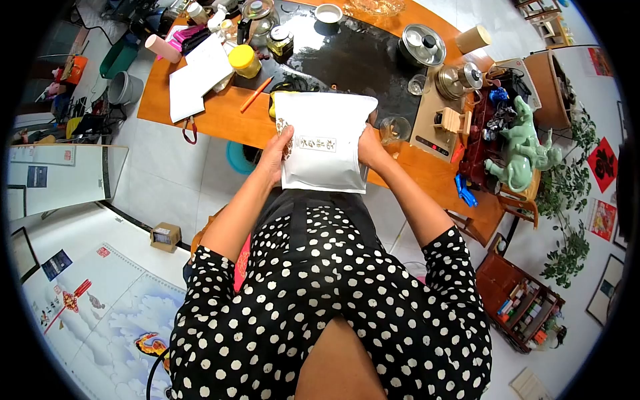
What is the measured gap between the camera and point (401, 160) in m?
0.633

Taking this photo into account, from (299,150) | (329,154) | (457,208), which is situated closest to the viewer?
(329,154)

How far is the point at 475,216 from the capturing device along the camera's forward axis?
74.6 cm

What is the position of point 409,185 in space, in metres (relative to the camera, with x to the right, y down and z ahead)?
(0.160, -0.006, 0.346)

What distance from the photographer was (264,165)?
1.398 ft

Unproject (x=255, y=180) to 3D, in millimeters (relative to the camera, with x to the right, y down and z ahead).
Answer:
(-139, -19, 419)

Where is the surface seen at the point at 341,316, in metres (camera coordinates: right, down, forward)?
(0.026, 0.158, 0.219)

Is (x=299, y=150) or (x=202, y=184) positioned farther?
(x=202, y=184)

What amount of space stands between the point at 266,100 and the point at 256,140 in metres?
0.124

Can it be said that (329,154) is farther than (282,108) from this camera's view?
No

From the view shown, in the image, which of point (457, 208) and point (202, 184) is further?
point (202, 184)

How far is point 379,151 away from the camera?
1.191 ft

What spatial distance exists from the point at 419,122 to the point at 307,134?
0.434 meters

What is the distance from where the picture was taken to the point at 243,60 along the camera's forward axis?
43.4 centimetres

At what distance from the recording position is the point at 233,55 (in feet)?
1.406

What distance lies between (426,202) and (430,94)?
480mm

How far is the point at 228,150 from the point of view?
3.484ft

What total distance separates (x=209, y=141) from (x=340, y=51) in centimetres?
113.1

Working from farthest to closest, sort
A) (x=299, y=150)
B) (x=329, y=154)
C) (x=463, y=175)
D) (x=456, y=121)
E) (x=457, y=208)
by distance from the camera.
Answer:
1. (x=457, y=208)
2. (x=463, y=175)
3. (x=456, y=121)
4. (x=299, y=150)
5. (x=329, y=154)

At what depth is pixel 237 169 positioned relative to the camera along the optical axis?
1137 millimetres

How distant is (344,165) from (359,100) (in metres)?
0.132

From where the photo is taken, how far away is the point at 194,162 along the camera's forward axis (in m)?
1.284

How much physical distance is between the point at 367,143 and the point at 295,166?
178 mm
